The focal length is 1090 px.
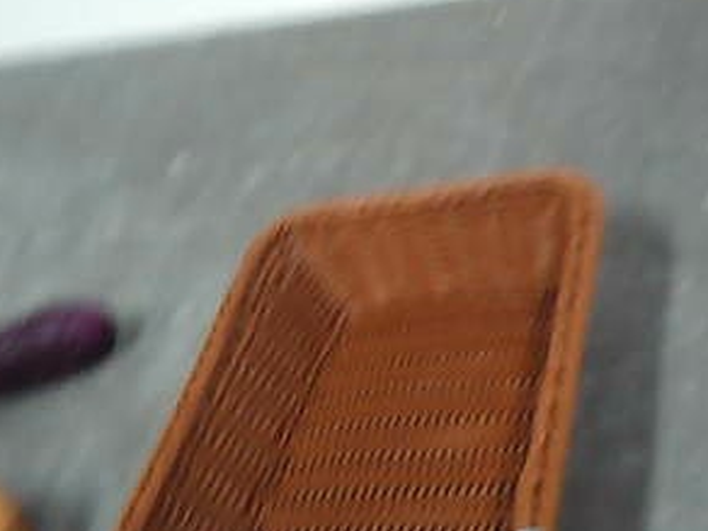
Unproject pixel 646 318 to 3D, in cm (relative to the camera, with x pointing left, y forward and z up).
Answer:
(-14.3, 52.5, -2.5)

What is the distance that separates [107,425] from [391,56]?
347mm

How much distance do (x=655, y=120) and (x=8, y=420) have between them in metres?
0.417

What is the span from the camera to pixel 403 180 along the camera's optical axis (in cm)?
69.4

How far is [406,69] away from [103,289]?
0.259 m

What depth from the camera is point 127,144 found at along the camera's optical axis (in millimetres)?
855

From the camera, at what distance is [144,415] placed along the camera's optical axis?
61.9 cm

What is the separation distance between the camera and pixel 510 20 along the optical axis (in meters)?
0.795

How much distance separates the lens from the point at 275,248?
1.901 feet

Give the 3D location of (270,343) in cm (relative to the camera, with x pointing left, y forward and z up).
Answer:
(4.2, 55.8, -3.9)

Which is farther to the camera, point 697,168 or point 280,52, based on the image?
point 280,52

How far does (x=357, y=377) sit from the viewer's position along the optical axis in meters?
0.565

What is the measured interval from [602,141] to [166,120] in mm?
361

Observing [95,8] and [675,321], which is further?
[95,8]

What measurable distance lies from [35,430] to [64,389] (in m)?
0.030

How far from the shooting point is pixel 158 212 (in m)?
0.767

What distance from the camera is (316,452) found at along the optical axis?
1.758 ft

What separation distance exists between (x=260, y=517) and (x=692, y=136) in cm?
32.3

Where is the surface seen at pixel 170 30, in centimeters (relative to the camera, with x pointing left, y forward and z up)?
(15.0, 97.2, 19.5)

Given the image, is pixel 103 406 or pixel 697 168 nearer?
pixel 697 168

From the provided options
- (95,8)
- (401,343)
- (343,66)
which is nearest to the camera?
(401,343)

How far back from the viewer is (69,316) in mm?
651

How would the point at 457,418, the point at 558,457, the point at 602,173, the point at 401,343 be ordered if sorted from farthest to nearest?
1. the point at 602,173
2. the point at 401,343
3. the point at 457,418
4. the point at 558,457
